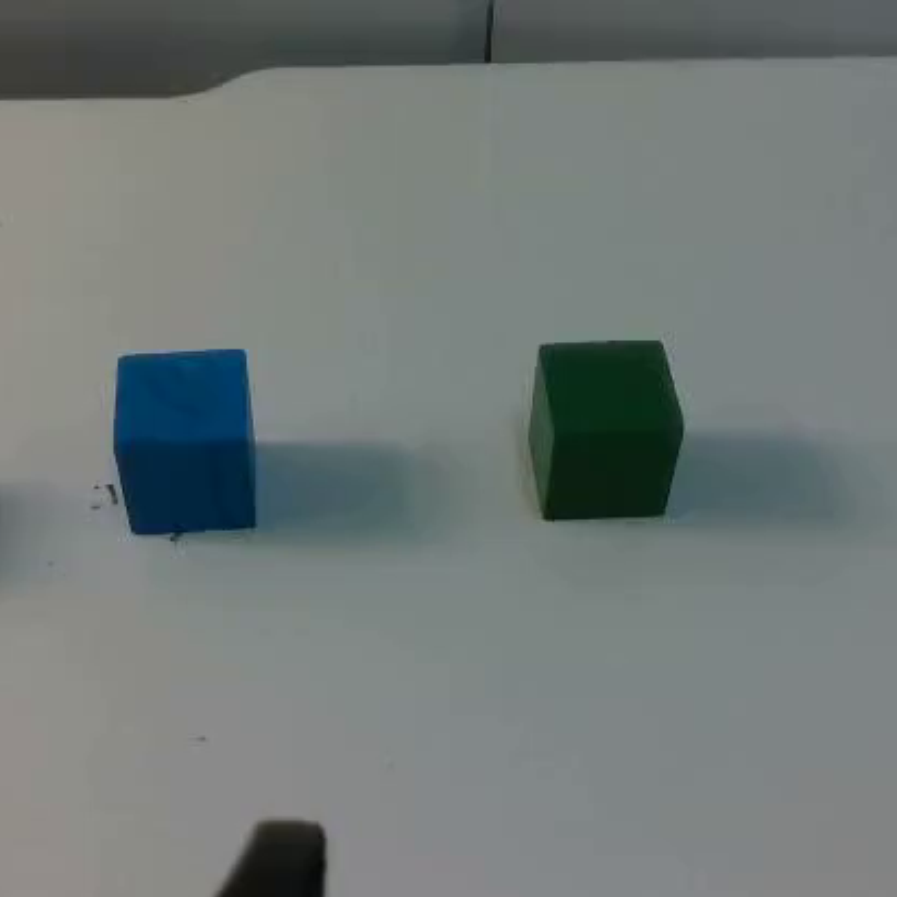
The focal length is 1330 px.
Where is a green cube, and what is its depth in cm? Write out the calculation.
Location: (603, 428)
Endpoints: (605, 341), (605, 518)
Span in pixels = 518 - 341 = 177 px
True span ≈ 6.8 cm
Distance from the camera = focal length × true span / span in pixels = 1330 × 6.8 / 177 = 51.1 cm
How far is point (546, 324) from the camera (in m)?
0.61
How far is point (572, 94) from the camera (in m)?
0.74
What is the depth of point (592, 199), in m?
0.67
